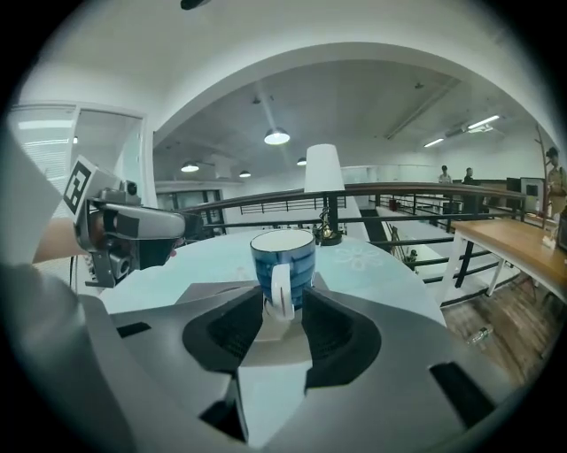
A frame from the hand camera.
Question: Please compute the straight-line distance between the spot at pixel (327,220) and the table lamp at (324,186). Reply in plain English.
Answer: The direct distance between the spot at pixel (327,220) and the table lamp at (324,186) works out to 14.5 cm.

Question: Compute the norm of the vector from the spot at pixel (267,333) to the spot at pixel (210,276). Reply in plain English.
Answer: distance from the spot at pixel (267,333) to the spot at pixel (210,276) is roughly 31.6 cm

Question: camera-to-spot at pixel (327,220) minus camera-to-spot at pixel (210,276)? Reply in plain English.
Answer: The front-to-back separation from the spot at pixel (210,276) back to the spot at pixel (327,220) is 16.0 cm.

Question: which is nearer, the spot at pixel (394,305) or the table lamp at (324,186)
Reply in plain English.
Answer: Between the spot at pixel (394,305) and the table lamp at (324,186), the one closer to the camera is the spot at pixel (394,305).

Question: What is the depth value of the spot at pixel (267,333)? Reply in plain English.
Answer: By my estimate, the spot at pixel (267,333) is 11.9 cm from the camera.

Question: How far do you reckon the spot at pixel (393,271) is from the spot at pixel (382,257)? Reply in plain English.
Answer: The spot at pixel (393,271) and the spot at pixel (382,257) are 7.9 cm apart.

Question: whats closer to the camera the spot at pixel (382,257) or the spot at pixel (393,271)
Reply in plain English.
Answer: Of the spot at pixel (382,257) and the spot at pixel (393,271), the one in front from the camera's view is the spot at pixel (393,271).

Question: What is the distance between the camera and the spot at pixel (228,211)? Reply in plain English.
Answer: Seen from the camera, the spot at pixel (228,211) lies at a depth of 742.5 cm.

